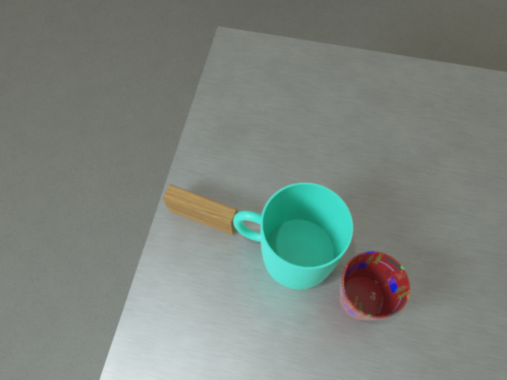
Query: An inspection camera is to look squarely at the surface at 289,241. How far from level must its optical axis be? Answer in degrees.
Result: Approx. 90 deg.
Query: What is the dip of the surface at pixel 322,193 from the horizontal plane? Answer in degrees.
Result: Approx. 90 deg.
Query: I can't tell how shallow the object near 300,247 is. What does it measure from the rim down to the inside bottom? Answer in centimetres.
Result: Approx. 9 centimetres.
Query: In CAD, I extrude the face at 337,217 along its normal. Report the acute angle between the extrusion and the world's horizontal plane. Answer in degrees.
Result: Approx. 1 deg.
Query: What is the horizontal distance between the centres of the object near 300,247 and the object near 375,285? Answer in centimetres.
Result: Approx. 9 centimetres.
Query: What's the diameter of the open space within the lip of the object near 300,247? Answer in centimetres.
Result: Approx. 9 centimetres.
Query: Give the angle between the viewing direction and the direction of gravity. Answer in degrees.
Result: Approx. 25 deg.
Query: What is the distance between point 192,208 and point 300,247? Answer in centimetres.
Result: Approx. 13 centimetres.
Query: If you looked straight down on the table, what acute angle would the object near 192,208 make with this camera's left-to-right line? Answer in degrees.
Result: Approx. 22 deg.
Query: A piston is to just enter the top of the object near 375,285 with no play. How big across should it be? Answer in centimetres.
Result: Approx. 6 centimetres.
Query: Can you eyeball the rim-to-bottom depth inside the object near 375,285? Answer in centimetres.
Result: Approx. 6 centimetres.
